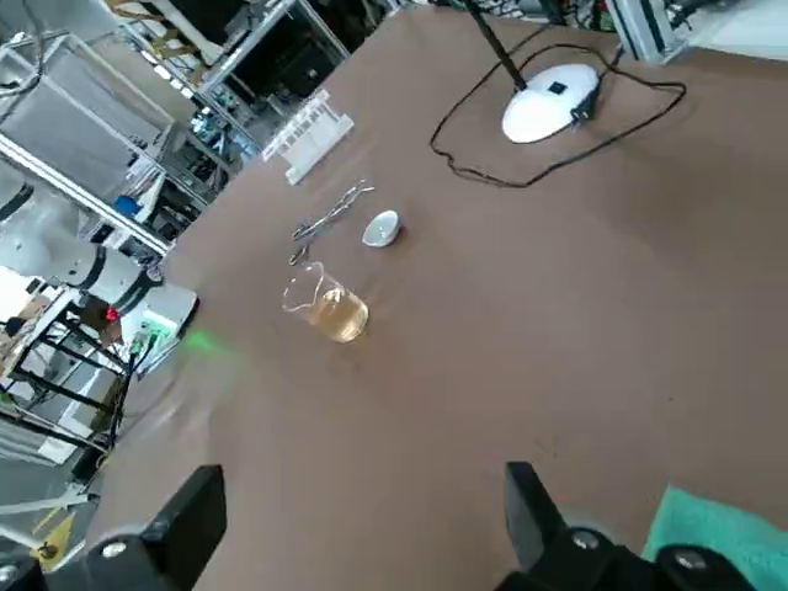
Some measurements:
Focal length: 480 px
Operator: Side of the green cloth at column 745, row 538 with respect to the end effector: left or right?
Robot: right
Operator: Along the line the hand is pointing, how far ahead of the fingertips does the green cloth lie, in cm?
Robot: 10.4 cm
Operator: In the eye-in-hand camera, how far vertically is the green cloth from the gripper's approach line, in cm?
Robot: 9.5 cm down
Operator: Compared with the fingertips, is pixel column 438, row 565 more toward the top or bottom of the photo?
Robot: bottom
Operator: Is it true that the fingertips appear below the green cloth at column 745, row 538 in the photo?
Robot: no
